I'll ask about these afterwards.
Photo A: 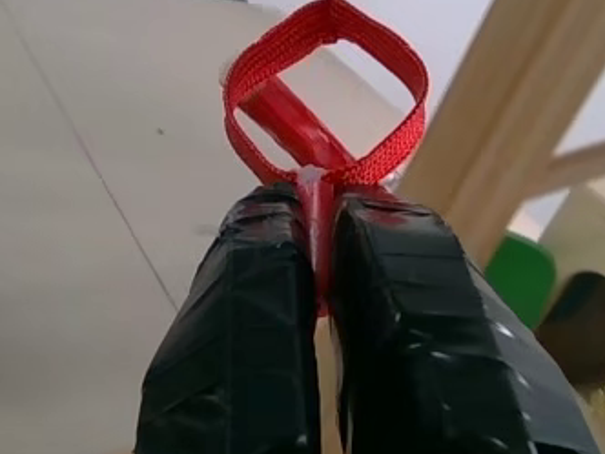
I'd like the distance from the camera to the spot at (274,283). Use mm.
about 70 mm

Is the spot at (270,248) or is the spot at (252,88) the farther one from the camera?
the spot at (252,88)

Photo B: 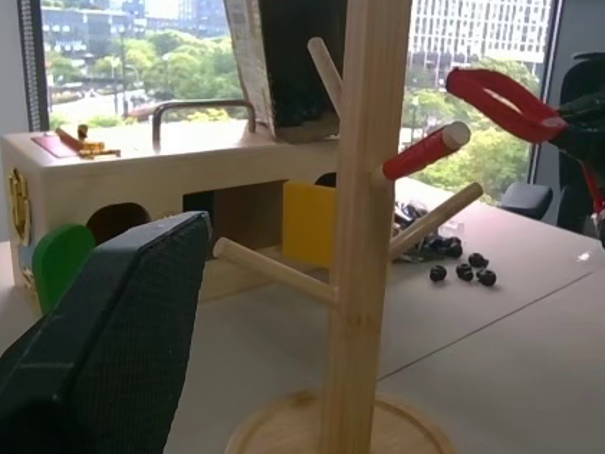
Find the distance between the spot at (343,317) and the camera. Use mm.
about 268 mm

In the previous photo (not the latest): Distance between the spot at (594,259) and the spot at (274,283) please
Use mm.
about 332 mm

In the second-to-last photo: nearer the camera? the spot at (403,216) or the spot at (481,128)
the spot at (403,216)

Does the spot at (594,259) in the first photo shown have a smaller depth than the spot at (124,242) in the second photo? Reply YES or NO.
NO

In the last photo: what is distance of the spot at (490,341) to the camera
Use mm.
about 468 mm

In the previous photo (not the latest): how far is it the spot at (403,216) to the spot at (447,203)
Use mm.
about 92 mm

